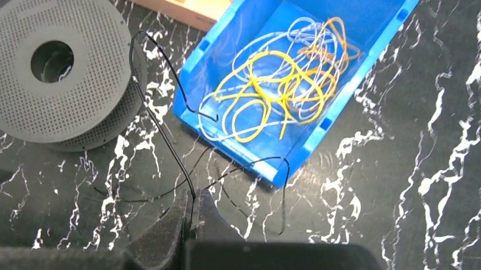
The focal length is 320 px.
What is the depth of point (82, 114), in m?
0.37
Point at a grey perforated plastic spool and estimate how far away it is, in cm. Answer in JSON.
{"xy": [49, 64], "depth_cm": 41.7}
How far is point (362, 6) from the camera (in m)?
0.36
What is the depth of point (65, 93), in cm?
37.0
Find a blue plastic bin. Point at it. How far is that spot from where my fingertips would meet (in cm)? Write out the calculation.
Where the fingertips would meet: pixel (194, 197), depth ≈ 14.9 cm
Blue plastic bin: pixel (381, 31), depth ≈ 32.5 cm
Forward = object depth − fingertip depth = 32.5 − 14.9 = 17.6 cm
Right of the fingertips ≈ 18.2 cm
Down from the fingertips ≈ -14.9 cm
Distance = √(forward² + right² + down²) = √(17.6² + 18.2² + (-14.9)²) = 29.4 cm
